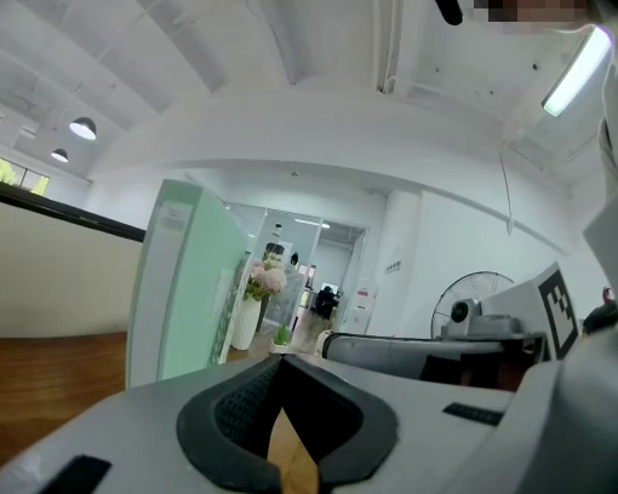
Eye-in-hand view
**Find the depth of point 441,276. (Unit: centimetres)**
143.2

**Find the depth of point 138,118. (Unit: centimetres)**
244.3

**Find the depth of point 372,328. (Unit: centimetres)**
216.6

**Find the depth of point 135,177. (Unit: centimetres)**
243.7

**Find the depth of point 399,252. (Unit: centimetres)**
203.0

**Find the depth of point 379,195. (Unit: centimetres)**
359.5

